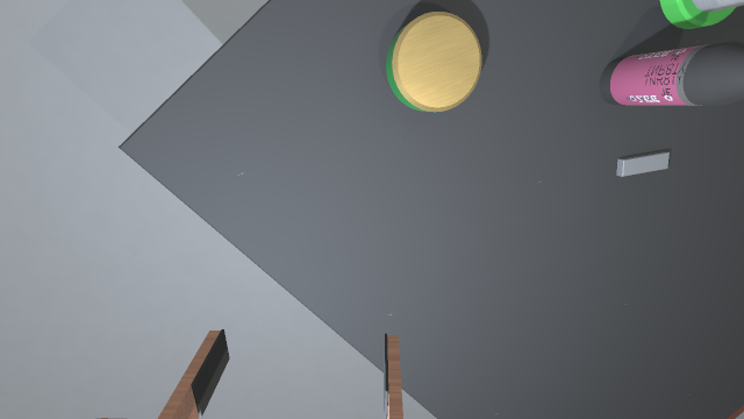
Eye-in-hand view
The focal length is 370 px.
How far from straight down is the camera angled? roughly 19 deg
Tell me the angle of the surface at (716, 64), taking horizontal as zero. roughly 69 deg
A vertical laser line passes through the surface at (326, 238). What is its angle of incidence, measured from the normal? roughly 0 deg
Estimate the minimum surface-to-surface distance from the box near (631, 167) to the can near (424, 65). roughly 21 cm
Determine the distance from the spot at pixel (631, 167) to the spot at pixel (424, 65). roughly 28 cm
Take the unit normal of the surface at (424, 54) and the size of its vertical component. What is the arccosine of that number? roughly 0 deg
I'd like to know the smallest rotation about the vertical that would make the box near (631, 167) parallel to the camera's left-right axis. roughly 7 deg
